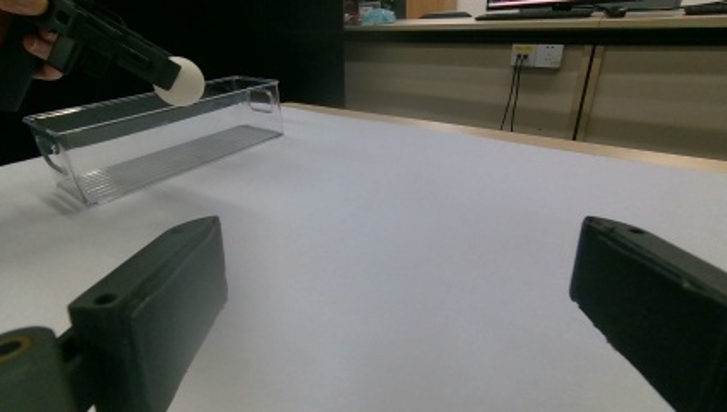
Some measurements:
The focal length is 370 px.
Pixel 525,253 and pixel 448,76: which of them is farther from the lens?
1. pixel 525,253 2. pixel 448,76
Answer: 2
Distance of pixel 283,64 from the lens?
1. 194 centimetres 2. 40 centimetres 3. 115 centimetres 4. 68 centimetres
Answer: 3
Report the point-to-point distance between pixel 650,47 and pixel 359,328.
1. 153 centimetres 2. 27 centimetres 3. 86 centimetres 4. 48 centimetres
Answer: 1
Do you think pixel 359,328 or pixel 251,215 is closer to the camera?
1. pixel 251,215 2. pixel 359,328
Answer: 2
